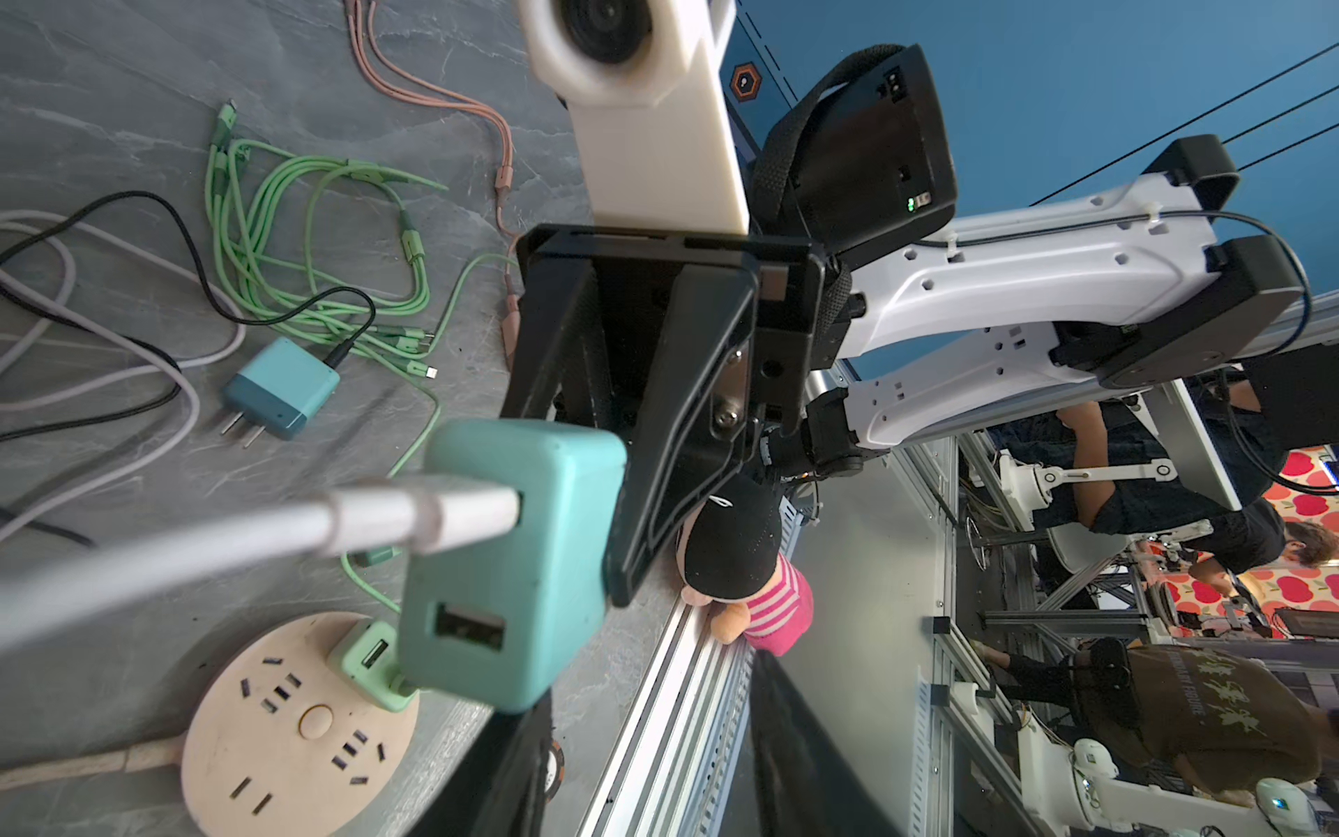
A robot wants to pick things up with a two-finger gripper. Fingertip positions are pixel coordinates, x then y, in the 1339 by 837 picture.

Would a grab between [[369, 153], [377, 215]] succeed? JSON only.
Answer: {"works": true}

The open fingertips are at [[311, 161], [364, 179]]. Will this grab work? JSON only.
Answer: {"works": false, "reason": "finger_hits_object"}

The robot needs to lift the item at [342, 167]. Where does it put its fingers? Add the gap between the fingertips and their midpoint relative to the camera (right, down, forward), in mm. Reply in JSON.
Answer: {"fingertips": [[358, 153], [373, 213]], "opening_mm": 49, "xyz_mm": [-222, -164, 364]}

